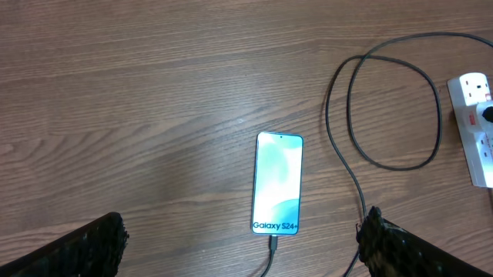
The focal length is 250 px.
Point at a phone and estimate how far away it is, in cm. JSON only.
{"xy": [280, 146], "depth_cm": 39.9}
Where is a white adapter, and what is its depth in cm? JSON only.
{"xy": [467, 87], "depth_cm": 44.3}
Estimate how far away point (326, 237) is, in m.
0.409
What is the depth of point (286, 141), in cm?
40.1
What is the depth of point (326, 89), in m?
0.428
